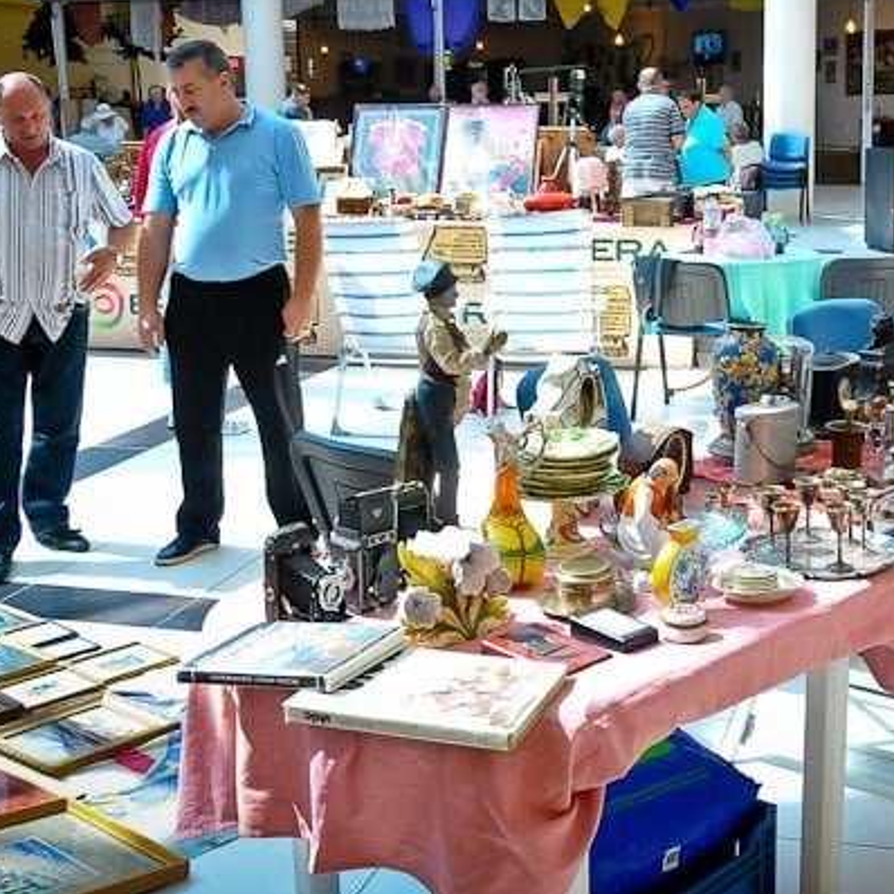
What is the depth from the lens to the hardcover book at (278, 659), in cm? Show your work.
Edge pixels: (187, 661), (400, 652)
True span across the line of sight ~ 30.1 cm
Apparent span = sqrt((400 - 187)**2 + (661 - 652)**2) = 213 px
Focal length ~ 1370 px
Distance = focal length * true span / apparent span = 1370 * 30.1 / 213 = 193.6 cm
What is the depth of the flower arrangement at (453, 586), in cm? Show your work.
Edge pixels: (453, 526), (453, 646)
True span across the line of sight ~ 17.6 cm
Apparent span = 646 - 526 = 120 px
Distance = focal length * true span / apparent span = 1370 * 17.6 / 120 = 200.9 cm
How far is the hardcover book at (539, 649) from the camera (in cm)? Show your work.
Edge pixels: (499, 632), (605, 660)
True span across the line of sight ~ 16.0 cm
Apparent span = sqrt((605 - 499)**2 + (660 - 632)**2) = 110 px
Distance = focal length * true span / apparent span = 1370 * 16.0 / 110 = 199.3 cm
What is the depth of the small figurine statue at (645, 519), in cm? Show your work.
Edge pixels: (656, 460), (645, 568)
True span across the line of sight ~ 18.6 cm
Apparent span = sqrt((656 - 645)**2 + (568 - 460)**2) = 109 px
Distance = focal length * true span / apparent span = 1370 * 18.6 / 109 = 233.8 cm
